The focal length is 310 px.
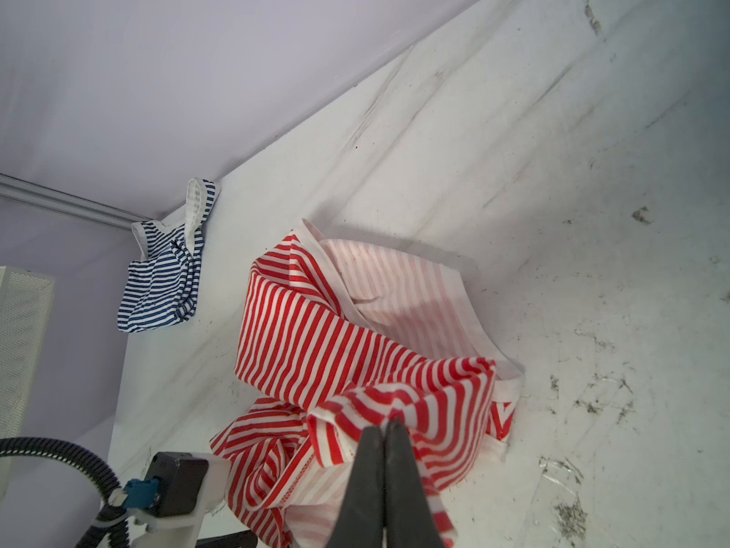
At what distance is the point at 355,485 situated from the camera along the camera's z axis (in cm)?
7.1

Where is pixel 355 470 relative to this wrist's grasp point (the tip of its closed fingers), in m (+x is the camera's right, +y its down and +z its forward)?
(-0.008, -0.005, -0.020)

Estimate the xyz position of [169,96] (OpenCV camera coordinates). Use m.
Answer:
(-0.256, -0.219, 0.416)

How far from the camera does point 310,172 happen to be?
0.380 metres

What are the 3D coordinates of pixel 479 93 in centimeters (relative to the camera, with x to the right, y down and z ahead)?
(9.8, -14.4, 25.5)

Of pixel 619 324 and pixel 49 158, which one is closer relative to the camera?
pixel 619 324

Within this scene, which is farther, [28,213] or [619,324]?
[28,213]

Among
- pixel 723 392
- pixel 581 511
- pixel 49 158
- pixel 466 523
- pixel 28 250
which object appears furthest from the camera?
pixel 28 250

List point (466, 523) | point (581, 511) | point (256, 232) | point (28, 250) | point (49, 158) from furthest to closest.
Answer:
point (28, 250) → point (49, 158) → point (256, 232) → point (466, 523) → point (581, 511)

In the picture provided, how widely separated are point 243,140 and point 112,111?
167 millimetres

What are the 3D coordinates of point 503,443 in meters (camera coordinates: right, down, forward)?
(0.091, 0.102, 0.197)

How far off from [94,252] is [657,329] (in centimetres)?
87.0

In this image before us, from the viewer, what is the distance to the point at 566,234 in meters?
0.197

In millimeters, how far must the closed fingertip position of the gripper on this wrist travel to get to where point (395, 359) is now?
135

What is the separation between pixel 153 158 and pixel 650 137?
2.096ft

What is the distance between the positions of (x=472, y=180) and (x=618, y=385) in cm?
16.2

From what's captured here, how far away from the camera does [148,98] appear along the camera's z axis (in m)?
0.420

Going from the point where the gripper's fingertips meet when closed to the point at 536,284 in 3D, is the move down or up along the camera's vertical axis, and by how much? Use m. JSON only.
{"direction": "up", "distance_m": 0.042}

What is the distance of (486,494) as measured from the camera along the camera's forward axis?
7.85 inches

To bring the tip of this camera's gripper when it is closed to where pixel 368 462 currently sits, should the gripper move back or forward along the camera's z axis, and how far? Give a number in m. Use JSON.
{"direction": "back", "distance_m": 0.018}

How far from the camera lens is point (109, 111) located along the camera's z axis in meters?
0.439

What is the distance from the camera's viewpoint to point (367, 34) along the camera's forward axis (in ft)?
1.118

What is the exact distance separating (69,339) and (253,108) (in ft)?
1.798

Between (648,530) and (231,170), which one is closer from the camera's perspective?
(648,530)

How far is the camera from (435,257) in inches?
9.95

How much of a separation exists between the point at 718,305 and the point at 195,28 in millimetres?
486

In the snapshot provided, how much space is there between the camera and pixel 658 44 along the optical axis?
18.2 centimetres
